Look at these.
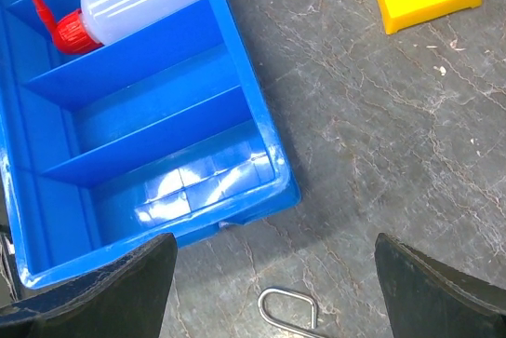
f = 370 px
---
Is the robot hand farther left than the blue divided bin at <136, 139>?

Nope

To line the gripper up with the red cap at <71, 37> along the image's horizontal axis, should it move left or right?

left

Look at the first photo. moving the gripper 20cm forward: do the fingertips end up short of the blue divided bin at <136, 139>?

Nope

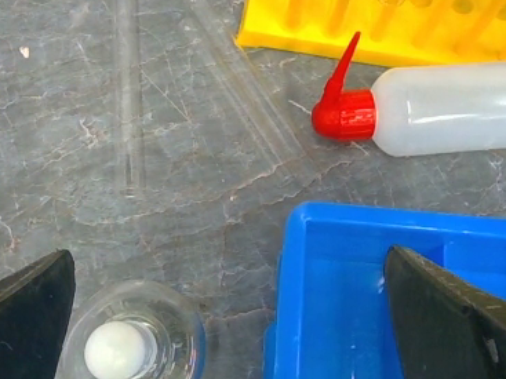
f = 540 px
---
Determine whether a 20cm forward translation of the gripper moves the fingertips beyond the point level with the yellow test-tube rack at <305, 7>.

Nope

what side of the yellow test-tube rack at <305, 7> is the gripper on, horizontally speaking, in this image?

left

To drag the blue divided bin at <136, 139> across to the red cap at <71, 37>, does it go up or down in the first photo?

up

